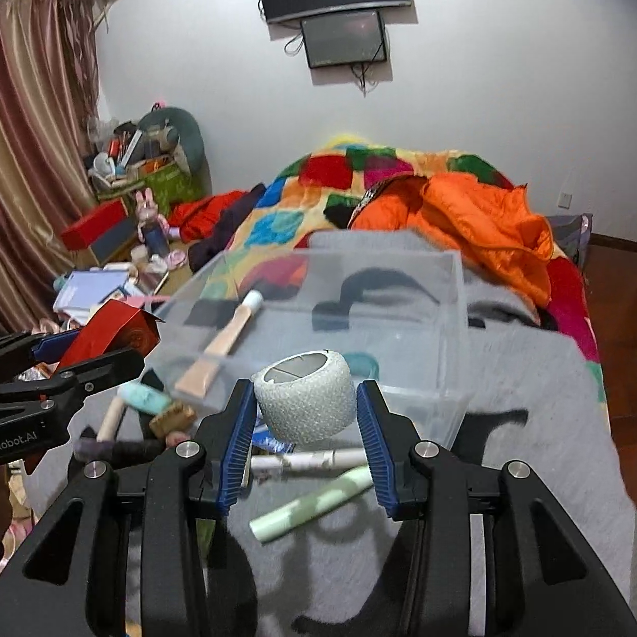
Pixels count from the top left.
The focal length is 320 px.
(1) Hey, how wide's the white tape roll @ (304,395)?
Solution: 0.035 m
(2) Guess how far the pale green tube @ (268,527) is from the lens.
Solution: 0.159 m
